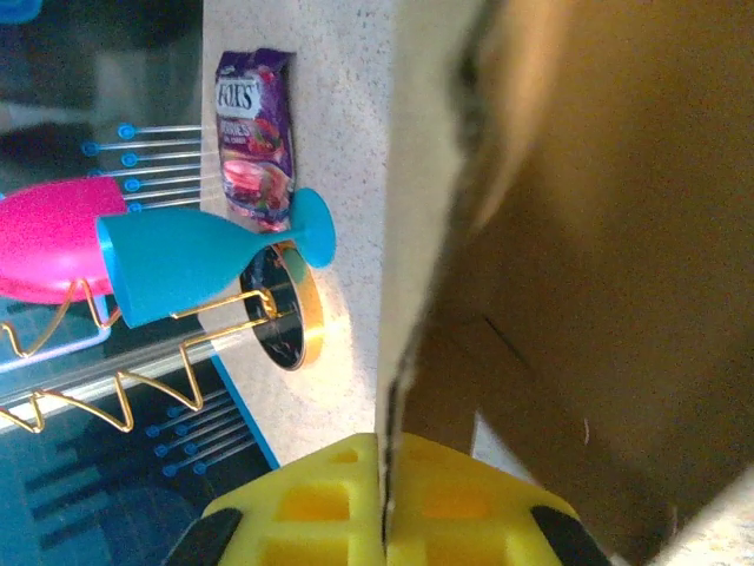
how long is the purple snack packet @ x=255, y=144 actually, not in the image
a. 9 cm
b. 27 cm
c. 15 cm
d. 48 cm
c
